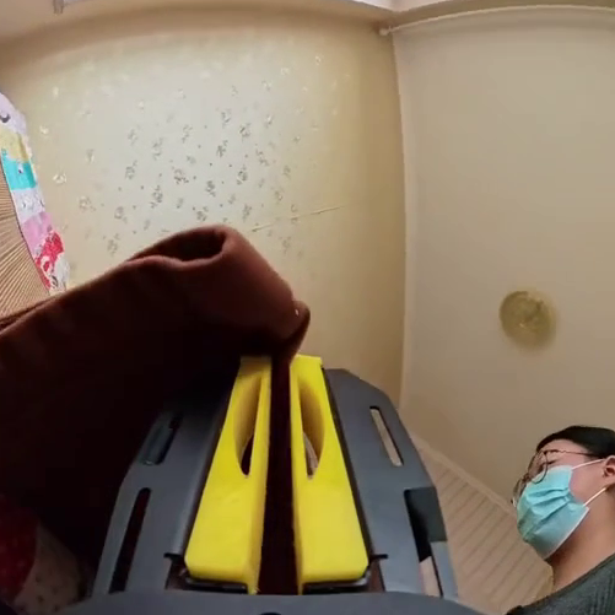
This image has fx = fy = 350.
farthest of point (464, 224) and point (393, 278)	Point (393, 278).
spatial distance point (530, 183) to point (238, 217)	1.87 meters.
point (530, 183) distance from viewpoint	1.84 meters.
point (307, 145) depth estimate	2.35 meters.
